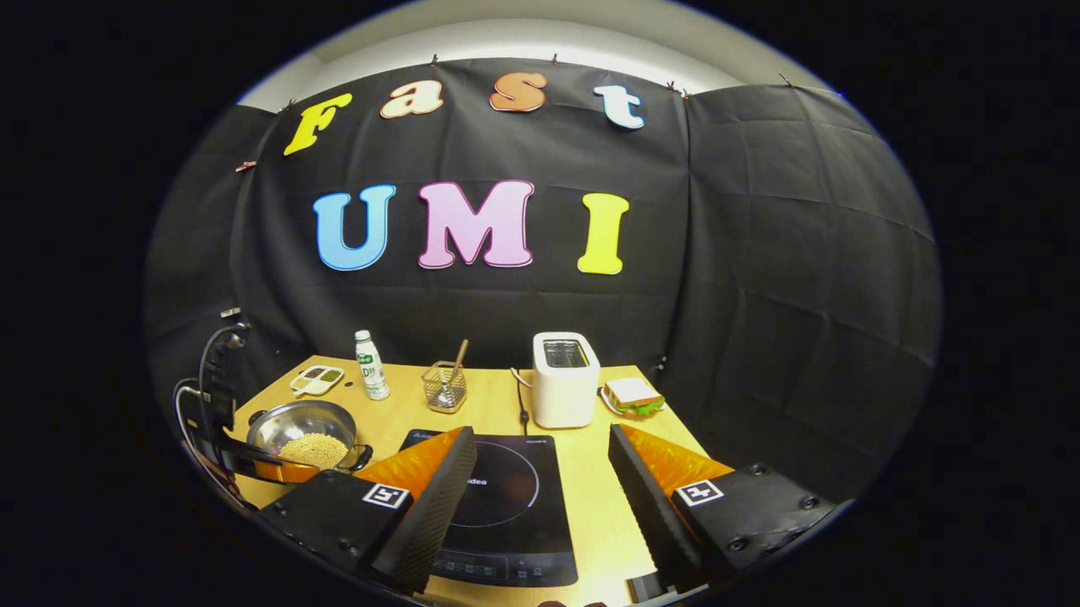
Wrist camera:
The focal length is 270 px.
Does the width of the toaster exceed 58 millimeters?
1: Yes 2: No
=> 1
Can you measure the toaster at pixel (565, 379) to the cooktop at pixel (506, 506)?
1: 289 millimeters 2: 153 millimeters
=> 1
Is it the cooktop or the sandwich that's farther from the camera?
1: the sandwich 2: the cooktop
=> 1
